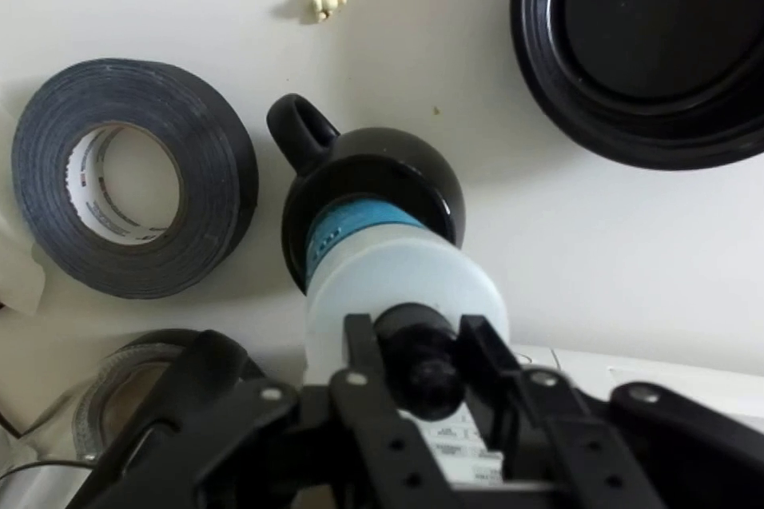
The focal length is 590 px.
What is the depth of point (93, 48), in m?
0.396
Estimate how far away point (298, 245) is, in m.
0.308
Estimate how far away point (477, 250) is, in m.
0.398
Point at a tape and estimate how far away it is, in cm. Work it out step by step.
Location: (133, 258)
Opposite edges: (13, 168), (256, 190)
Apparent span = √((256 - 13)² + (190 - 168)²) = 244 px
Real span ≈ 15.9 cm
Distance = focal length × real span / apparent span = 590 × 15.9 / 244 = 38.4 cm
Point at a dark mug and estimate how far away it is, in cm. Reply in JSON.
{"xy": [368, 162], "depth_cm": 28.6}
